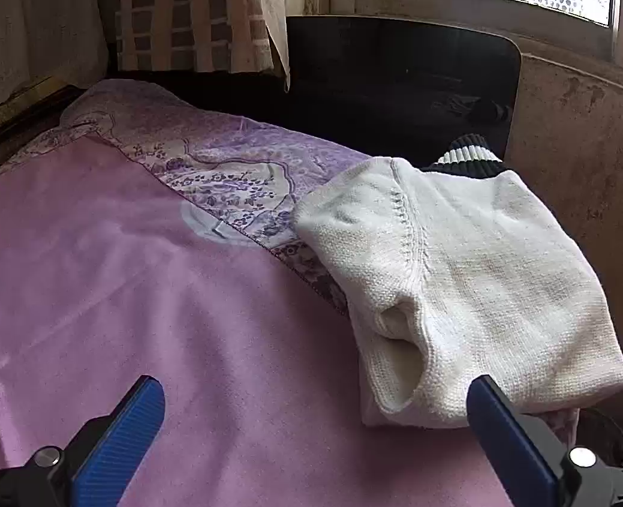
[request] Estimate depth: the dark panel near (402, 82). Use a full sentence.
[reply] The dark panel near (402, 82) has a depth from the camera of 51.4 centimeters.
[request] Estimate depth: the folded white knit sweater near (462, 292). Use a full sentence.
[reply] The folded white knit sweater near (462, 292) has a depth from the camera of 19.8 centimeters.
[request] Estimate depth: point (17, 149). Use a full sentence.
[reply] Point (17, 149) has a depth from the camera of 55.3 centimeters.
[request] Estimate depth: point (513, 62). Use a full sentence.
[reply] Point (513, 62) has a depth from the camera of 41.8 centimeters.
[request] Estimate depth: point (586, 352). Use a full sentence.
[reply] Point (586, 352) has a depth from the camera of 16.8 centimeters.
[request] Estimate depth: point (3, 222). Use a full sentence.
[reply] Point (3, 222) has a depth from the camera of 33.7 centimeters.
